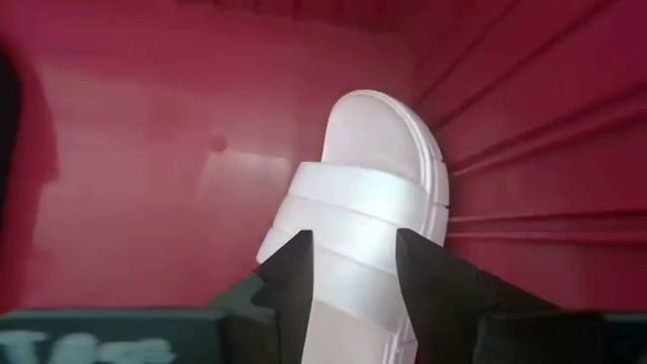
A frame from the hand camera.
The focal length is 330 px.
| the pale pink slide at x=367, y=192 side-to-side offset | 1.1 cm right |
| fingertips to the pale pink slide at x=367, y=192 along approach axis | 5.9 cm |
